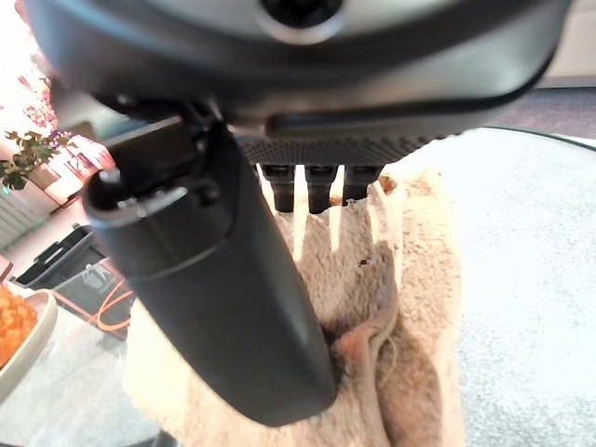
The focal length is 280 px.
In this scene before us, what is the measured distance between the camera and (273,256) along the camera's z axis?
73mm

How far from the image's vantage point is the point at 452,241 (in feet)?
0.399

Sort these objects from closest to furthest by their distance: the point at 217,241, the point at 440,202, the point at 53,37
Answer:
the point at 53,37
the point at 217,241
the point at 440,202

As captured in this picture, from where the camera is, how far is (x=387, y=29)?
44 millimetres

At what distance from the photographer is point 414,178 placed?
0.460 feet

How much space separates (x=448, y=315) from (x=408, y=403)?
0.035 meters

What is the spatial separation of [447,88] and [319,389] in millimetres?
99

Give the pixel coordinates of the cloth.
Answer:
[391, 308]

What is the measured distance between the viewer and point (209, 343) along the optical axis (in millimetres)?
75

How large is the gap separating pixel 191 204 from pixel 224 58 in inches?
1.04

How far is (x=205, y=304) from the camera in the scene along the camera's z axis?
0.219 feet

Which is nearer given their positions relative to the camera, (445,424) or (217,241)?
(217,241)

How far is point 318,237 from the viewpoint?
131 mm

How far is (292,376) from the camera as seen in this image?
0.093 meters

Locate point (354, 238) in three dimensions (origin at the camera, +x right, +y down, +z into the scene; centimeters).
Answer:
(2.6, 0.3, 12.4)

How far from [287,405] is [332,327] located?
0.032 m

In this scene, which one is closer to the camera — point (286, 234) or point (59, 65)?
point (59, 65)

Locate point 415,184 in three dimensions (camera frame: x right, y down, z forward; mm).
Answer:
(59, -24, 139)
